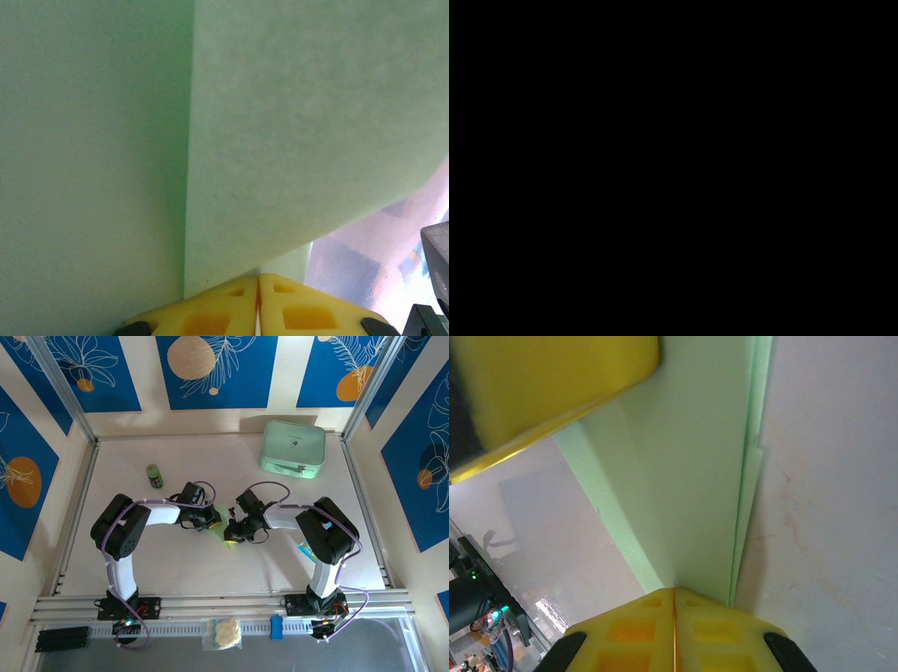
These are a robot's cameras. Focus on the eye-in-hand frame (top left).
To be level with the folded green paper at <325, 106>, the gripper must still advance 0.5 cm.
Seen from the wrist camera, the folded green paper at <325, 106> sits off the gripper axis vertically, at 5.5 cm up.
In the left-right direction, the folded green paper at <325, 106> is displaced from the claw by 1.7 cm to the right.
